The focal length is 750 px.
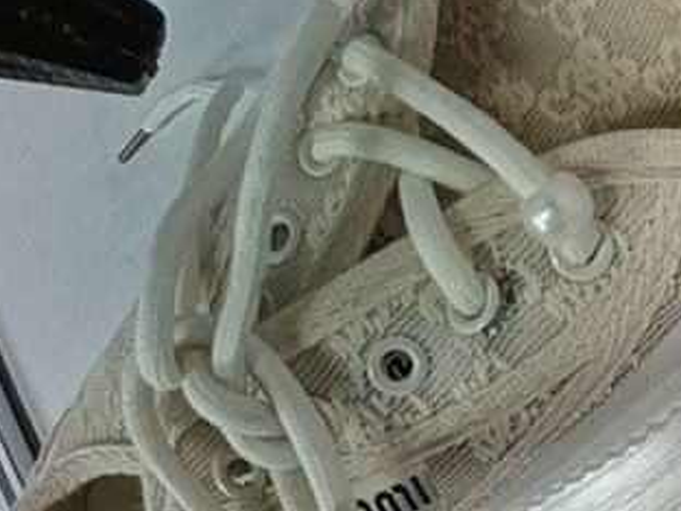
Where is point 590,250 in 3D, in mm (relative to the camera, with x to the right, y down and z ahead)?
(33, 0, 96)

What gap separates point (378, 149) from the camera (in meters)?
0.108

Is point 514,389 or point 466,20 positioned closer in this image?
point 514,389

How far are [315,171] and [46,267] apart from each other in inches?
7.27

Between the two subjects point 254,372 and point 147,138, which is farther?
point 147,138

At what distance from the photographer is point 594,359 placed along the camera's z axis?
101 mm

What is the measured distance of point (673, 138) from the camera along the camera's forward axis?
0.291 feet

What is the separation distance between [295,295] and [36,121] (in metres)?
0.199

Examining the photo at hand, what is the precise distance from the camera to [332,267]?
0.113 m

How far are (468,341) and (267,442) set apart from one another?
3.3cm

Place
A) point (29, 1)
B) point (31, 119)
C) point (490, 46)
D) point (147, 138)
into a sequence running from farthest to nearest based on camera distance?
point (31, 119)
point (147, 138)
point (490, 46)
point (29, 1)

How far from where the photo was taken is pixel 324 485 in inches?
4.01

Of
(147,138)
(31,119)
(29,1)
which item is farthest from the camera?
(31,119)

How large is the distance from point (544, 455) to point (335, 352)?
35 mm

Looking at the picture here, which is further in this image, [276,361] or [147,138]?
[147,138]

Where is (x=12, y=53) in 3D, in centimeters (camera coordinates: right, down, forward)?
(-4.7, -2.8, 9.8)

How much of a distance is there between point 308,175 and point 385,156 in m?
0.015

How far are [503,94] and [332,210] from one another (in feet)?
0.116

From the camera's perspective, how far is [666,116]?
10.5 cm

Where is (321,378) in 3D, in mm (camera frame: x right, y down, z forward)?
(-3, 18, 112)

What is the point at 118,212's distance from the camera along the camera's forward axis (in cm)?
23.8

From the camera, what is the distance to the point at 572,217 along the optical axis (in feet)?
0.302

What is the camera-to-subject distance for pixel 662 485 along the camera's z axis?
0.455ft
